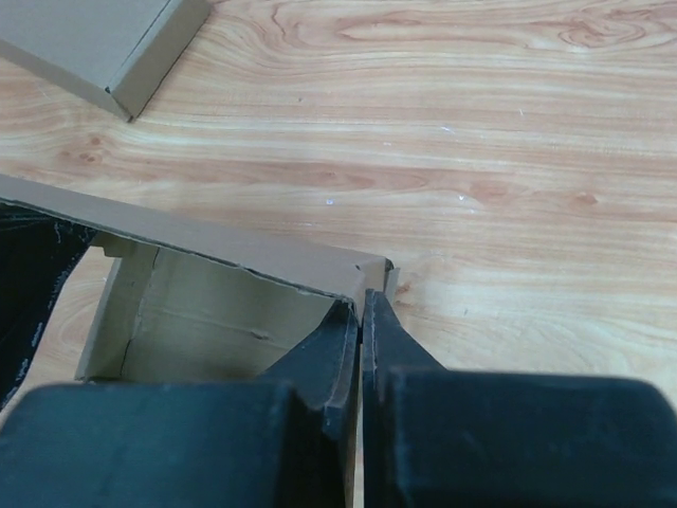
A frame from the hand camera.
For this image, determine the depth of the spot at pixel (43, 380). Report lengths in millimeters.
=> ~240 mm.
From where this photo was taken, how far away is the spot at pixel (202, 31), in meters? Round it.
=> ~0.28 m.
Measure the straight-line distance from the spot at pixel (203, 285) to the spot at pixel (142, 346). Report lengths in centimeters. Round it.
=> ~4 cm.
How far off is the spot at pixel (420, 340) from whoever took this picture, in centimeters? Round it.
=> ~22 cm.
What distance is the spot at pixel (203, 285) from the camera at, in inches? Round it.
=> ~9 in.
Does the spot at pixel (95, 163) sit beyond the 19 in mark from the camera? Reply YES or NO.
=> NO.
